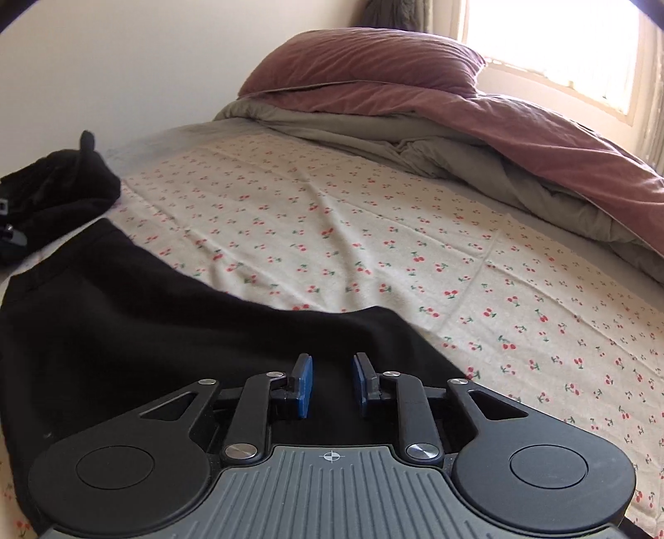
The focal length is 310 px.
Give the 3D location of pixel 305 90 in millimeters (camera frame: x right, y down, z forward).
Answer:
(-74, -489, 659)

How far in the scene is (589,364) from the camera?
0.692 ft

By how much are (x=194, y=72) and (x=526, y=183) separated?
56.24 inches

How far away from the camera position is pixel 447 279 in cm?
29.2

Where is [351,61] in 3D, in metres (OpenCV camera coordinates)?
(0.037, -0.508, 0.566)

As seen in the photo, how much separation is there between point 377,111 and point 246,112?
432 mm

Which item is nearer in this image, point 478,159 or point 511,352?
point 511,352

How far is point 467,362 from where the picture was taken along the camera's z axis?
0.690 ft

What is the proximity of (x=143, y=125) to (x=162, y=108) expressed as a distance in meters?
0.121

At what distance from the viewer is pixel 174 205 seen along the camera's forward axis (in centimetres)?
36.9

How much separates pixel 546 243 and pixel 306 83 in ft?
2.086

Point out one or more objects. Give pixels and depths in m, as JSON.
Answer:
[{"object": "pillow", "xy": [365, 62], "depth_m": 0.552}, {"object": "cream sheet", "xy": [374, 249], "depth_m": 0.320}, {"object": "puffy pink blanket", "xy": [540, 137], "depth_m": 0.417}]

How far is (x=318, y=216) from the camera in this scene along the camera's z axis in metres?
0.362

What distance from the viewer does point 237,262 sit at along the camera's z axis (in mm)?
283

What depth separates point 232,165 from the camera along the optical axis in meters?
0.474

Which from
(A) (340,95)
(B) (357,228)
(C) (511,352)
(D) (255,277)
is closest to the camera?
(C) (511,352)

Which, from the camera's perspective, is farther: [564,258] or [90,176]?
[564,258]

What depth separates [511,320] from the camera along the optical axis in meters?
0.250
